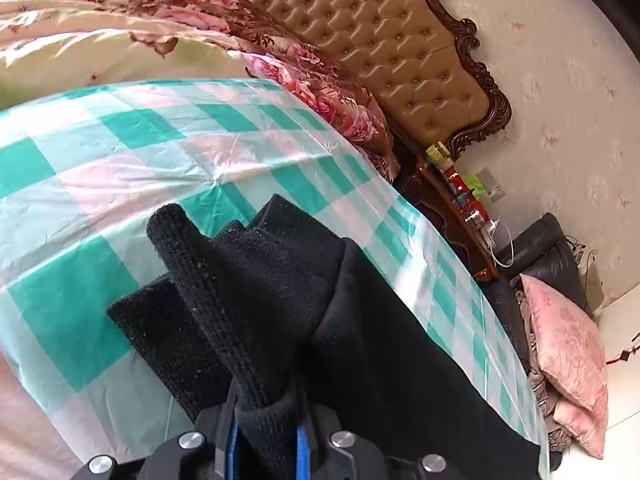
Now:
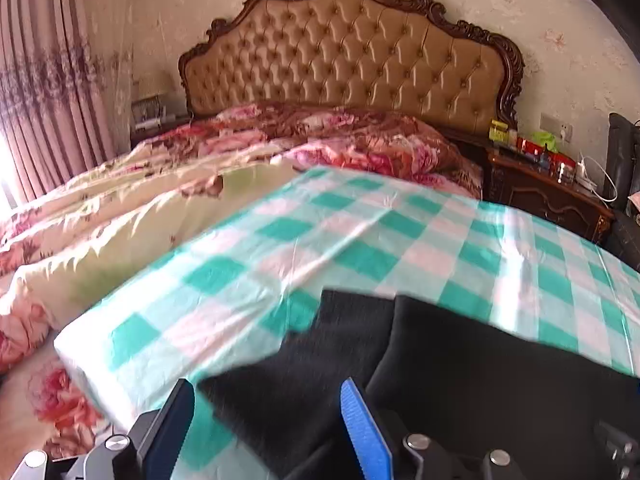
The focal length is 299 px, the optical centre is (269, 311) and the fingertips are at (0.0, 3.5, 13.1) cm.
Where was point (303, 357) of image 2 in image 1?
[249, 261]
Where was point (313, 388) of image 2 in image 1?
[265, 303]
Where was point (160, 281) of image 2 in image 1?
[70, 112]
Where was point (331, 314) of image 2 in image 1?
[278, 225]
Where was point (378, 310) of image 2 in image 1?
[329, 244]
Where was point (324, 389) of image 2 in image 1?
[276, 311]
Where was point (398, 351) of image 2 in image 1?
[347, 296]
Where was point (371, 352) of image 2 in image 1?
[322, 286]
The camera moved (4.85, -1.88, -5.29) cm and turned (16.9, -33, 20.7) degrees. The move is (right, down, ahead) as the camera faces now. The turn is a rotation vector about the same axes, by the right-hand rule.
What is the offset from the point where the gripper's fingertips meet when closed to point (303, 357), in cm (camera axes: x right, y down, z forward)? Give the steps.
Match in image 1: (249, 261)
Lens distortion: small
Corrected for the turn = (249, 261) rotated by (-16.9, 33, -20.7) degrees = (430, 327)
Disparity in x = 430 - 303 = 127 px
Pixels from centre = 430 - 269 = 161 px
Depth = (focal length × move right - pixels from centre × move ahead) / disparity = (299 × 4.85 - 161 × (-5.29)) / 127 = (1450.15 - (-851.69)) / 127 = 2301.84 / 127 = 18.1 cm
Right of the camera = (x - centre x) × depth / focal length = (303 - 269) × 18.1 / 299 = 2.1 cm
Down from the camera = (y - centre y) × depth / focal length = (357 - 311) × 18.1 / 299 = 2.8 cm
From the fingertips = (right, down, depth) - fingertips = (2.1, 2.8, 18.1) - (0.0, 3.5, 13.1) = (2.1, -0.7, 5.0) cm
Is that point where the fingertips would close? no
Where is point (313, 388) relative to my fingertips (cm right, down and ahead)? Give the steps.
Match in image 1: (265, 303)
Lens distortion: small
Corrected for the turn = (265, 303) rotated by (-16.9, 33, -20.7) degrees = (474, 366)
Disparity in x = 474 - 313 = 161 px
Pixels from centre = 474 - 269 = 205 px
Depth = (focal length × move right - pixels from centre × move ahead) / disparity = (299 × 4.85 - 205 × (-5.29)) / 161 = (1450.15 - (-1084.45)) / 161 = 2534.6 / 161 = 15.7 cm
Right of the camera = (x - centre x) × depth / focal length = (313 - 269) × 15.7 / 299 = 2.3 cm
Down from the camera = (y - centre y) × depth / focal length = (388 - 311) × 15.7 / 299 = 4.0 cm
From the fingertips = (right, down, depth) - fingertips = (2.3, 4.0, 15.7) - (0.0, 3.5, 13.1) = (2.3, 0.5, 2.6) cm
Is that point where the fingertips would close? no
